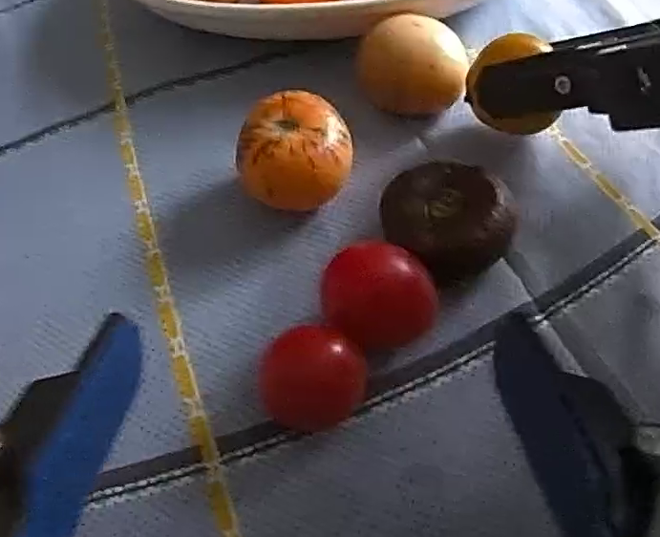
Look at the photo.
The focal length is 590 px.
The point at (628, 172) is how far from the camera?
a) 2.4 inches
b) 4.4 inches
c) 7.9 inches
c)

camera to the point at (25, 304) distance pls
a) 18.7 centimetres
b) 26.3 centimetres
a)

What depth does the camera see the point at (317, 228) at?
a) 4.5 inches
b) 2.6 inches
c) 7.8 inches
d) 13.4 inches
c)

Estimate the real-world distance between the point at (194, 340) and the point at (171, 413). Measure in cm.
2.5 centimetres.

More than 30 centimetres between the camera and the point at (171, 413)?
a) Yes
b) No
b)

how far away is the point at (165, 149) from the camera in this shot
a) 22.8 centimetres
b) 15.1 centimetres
a)

